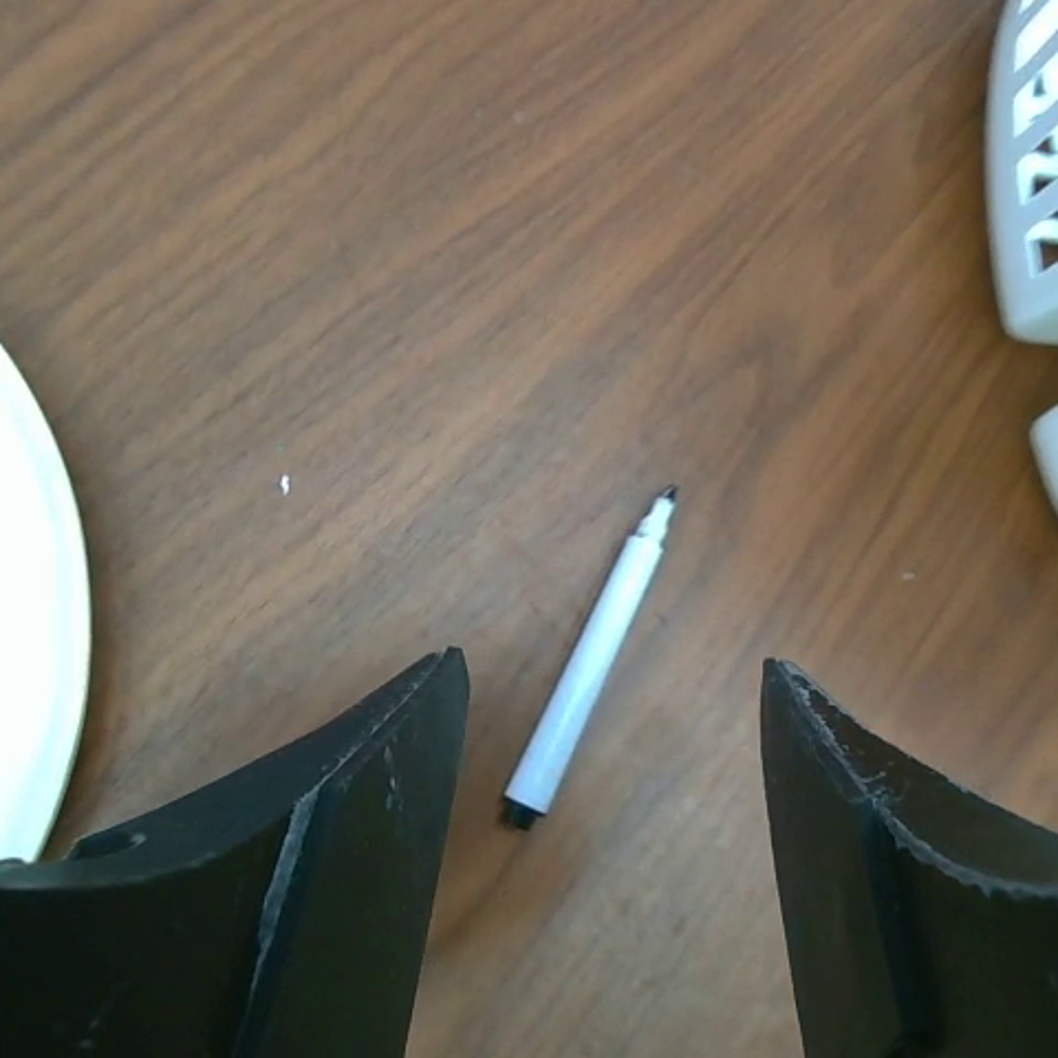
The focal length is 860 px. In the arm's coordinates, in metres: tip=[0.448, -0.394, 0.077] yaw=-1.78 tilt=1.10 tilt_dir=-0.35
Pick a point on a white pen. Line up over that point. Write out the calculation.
White pen: at (552, 743)
Where the gripper would land: (563, 692)
Offset right in the image: about -0.002 m
Offset up in the image: about -0.012 m
Image right, in the arm's axes = (cos(yaw), sin(yaw)) = (cos(-1.78), sin(-1.78)) = (-0.208, -0.978)
Image up, in the arm's axes = (-sin(yaw), cos(yaw)) = (0.978, -0.208)
Move = offset right * image right + offset up * image up = -0.002 * (-0.208, -0.978) + (-0.012) * (0.978, -0.208) = (-0.011, 0.004) m
New position = tip + move = (0.448, -0.394) + (-0.011, 0.004) = (0.437, -0.390) m
Distance to move = sqrt((-0.011)^2 + 0.004^2) = 0.012 m
Lined up to begin with (within 0.02 m)? 0.012 < 0.02, so yes
